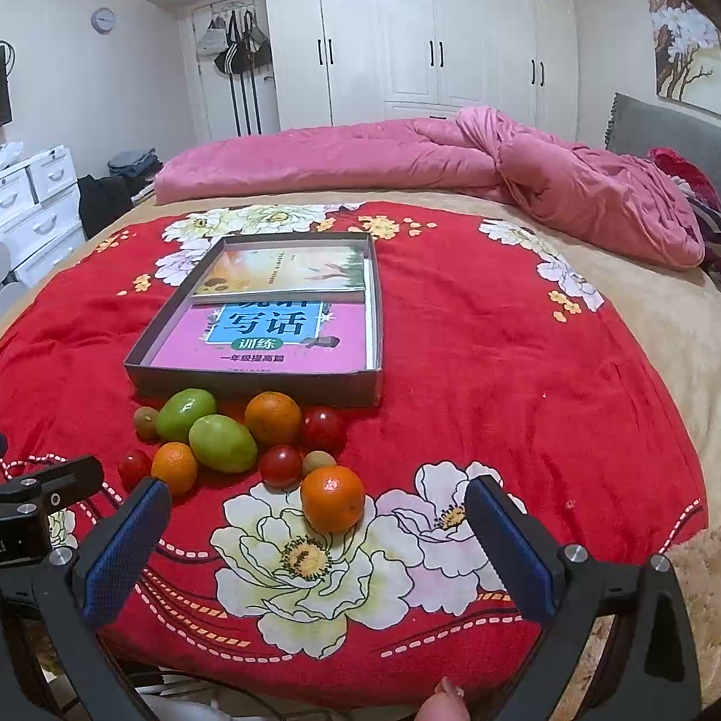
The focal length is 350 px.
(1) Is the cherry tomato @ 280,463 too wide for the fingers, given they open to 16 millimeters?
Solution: Yes
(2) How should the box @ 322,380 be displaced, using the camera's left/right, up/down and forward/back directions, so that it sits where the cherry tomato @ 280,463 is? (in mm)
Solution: Left: 29 millimeters, down: 57 millimeters, back: 26 millimeters
